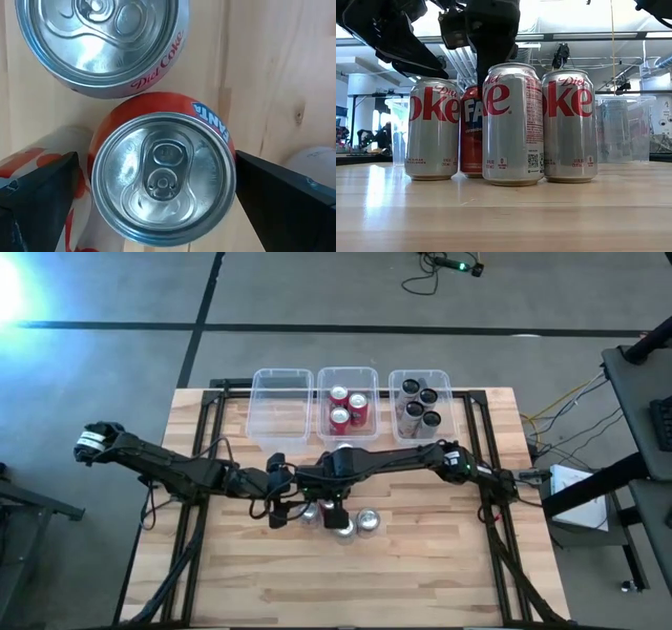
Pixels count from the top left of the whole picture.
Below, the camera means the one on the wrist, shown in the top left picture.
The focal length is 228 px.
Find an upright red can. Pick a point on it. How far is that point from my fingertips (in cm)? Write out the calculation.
Where the fingertips would meet: at (159, 164), depth ~ 10.9 cm
Upright red can: at (161, 171), depth ~ 9.4 cm
Forward = object depth - fingertip depth = 9.4 - 10.9 = -1.5 cm
Right of the fingertips ~ -0.1 cm
Down from the fingertips ~ 0.1 cm
Distance = sqrt(forward**2 + right**2 + down**2) = sqrt((-1.5)**2 + (-0.1)**2 + 0.1**2) = 1.5 cm
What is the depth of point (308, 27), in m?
0.185
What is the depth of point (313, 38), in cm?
18.7
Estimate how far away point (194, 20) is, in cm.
18.8
